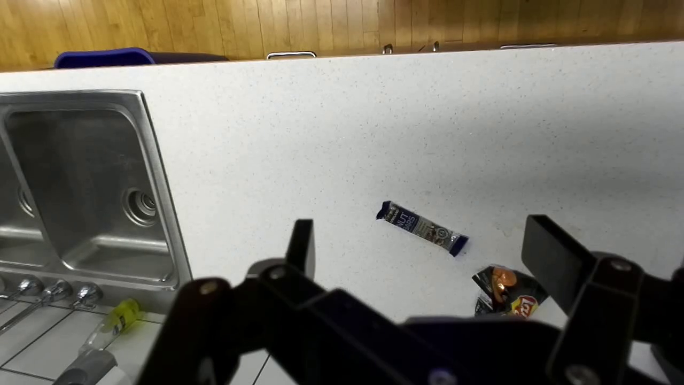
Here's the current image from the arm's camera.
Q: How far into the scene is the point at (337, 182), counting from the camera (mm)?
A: 727 millimeters, roughly.
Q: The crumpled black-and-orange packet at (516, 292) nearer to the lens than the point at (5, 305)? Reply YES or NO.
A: YES.
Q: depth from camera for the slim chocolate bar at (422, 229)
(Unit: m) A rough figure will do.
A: Looks like 0.72 meters.
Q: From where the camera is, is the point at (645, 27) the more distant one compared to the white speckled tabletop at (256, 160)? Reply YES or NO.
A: YES.
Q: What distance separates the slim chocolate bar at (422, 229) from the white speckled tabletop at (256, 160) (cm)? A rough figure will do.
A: Roughly 34 centimeters in a straight line.
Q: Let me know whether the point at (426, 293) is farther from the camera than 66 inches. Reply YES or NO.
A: NO.
